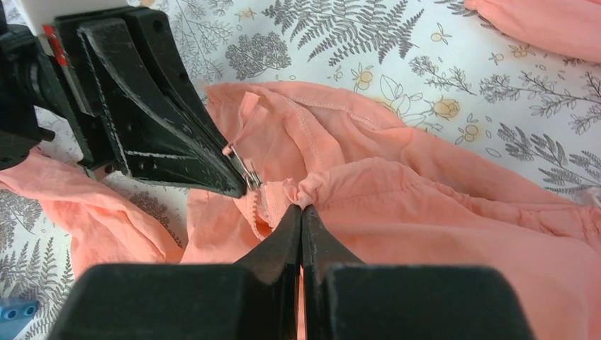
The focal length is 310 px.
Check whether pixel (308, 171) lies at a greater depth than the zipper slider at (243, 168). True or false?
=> true
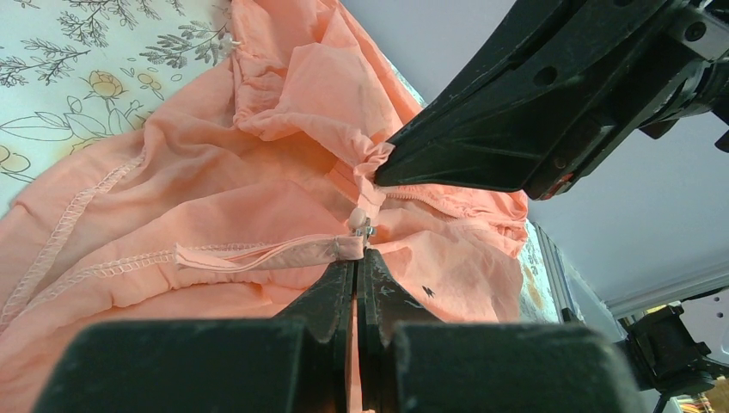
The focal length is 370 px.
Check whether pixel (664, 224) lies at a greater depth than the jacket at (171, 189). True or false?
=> true
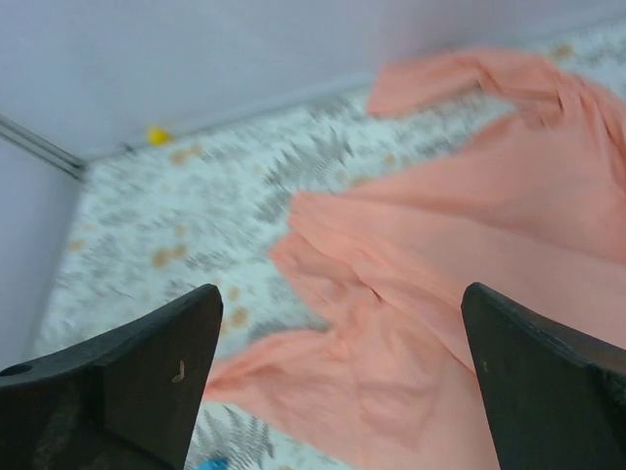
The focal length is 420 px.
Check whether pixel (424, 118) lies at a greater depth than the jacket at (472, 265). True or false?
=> true
